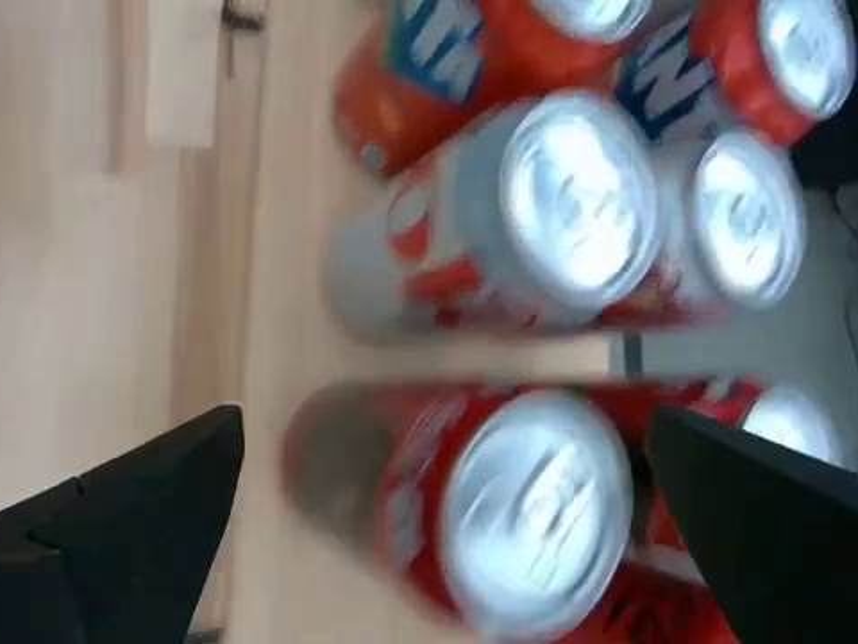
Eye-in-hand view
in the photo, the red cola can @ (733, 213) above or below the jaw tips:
above
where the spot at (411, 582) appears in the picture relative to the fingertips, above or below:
below
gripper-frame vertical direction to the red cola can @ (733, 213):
up
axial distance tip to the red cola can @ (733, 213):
3.5 in
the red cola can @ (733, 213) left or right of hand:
right
